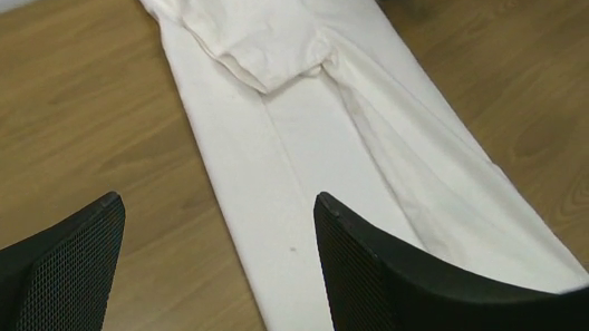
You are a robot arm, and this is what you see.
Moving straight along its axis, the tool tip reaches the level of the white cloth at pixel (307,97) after 25.7 centimetres.
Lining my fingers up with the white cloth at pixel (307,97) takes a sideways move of 8.3 centimetres right.
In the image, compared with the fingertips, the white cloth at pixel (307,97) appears higher.
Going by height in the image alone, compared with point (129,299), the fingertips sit higher.
